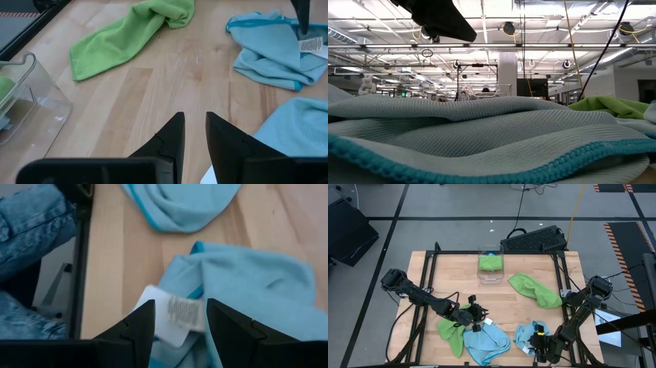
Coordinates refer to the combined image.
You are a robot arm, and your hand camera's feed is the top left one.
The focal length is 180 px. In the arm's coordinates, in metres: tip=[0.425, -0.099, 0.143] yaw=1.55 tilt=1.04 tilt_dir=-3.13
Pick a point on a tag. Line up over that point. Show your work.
Tag: at (313, 46)
Spot straight below the gripper: (196, 181)
Offset right in the image ≈ 0.203 m
Offset up in the image ≈ 0.184 m
Image right, in the arm's axes = (cos(yaw), sin(yaw)) = (cos(1.55), sin(1.55)) = (0.021, 1.000)
Image up, in the arm's axes = (-sin(yaw), cos(yaw)) = (-1.000, 0.021)
Move = offset right × image right + offset up × image up = 0.203 × (0.021, 1.000) + 0.184 × (-1.000, 0.021) = (-0.180, 0.207) m
Target = tip + move = (0.425, -0.099) + (-0.180, 0.207) = (0.245, 0.108) m
Distance to move = √((-0.180)² + 0.207²) = 0.274 m
Lined up before the move (within 0.02 m)? 0.274 ≥ 0.02, so no
